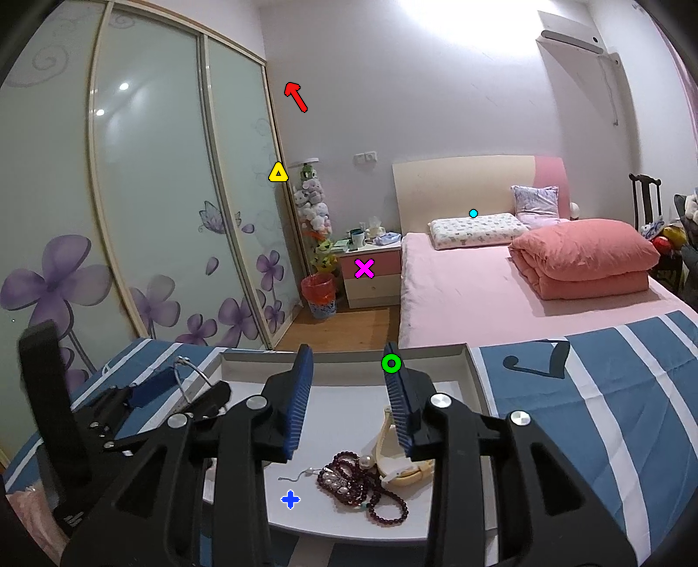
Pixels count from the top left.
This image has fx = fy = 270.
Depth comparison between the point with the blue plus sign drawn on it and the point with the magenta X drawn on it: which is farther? the point with the magenta X drawn on it
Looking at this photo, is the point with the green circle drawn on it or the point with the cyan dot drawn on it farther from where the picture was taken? the point with the cyan dot drawn on it
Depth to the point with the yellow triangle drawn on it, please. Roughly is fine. approximately 2.0 m
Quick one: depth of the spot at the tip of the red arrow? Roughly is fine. approximately 1.8 m
